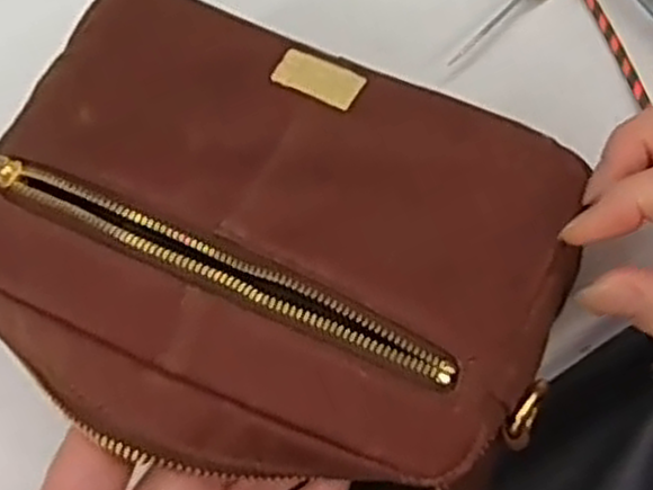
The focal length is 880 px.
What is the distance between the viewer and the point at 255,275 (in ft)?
0.82

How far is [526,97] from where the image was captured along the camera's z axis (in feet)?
1.12

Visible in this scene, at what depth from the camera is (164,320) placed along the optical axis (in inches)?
10.01

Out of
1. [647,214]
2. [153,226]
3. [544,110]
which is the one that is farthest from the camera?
[544,110]

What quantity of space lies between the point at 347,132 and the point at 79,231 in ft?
0.27

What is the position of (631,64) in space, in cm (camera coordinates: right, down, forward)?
(12.2, -7.2, 34.0)

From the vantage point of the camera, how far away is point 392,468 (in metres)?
0.24

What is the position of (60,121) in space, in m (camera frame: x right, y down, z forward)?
(-0.082, -0.039, 0.287)

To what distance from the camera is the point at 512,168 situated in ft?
0.88

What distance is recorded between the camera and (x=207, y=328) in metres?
0.25

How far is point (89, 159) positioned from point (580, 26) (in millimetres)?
200

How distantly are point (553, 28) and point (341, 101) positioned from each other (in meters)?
0.13

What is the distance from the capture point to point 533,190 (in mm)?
264

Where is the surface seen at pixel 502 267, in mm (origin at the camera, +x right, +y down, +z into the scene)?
(51, 7, 254)

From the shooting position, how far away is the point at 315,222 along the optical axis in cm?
25.7

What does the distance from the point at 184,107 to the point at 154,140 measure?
0.01m

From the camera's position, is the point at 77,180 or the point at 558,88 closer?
the point at 77,180

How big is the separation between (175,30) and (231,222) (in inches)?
3.02

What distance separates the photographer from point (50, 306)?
0.866 ft

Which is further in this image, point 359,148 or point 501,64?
point 501,64

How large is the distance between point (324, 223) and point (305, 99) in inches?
1.67

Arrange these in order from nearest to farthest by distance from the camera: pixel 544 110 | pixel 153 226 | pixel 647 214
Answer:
pixel 647 214, pixel 153 226, pixel 544 110

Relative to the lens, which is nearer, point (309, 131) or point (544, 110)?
point (309, 131)
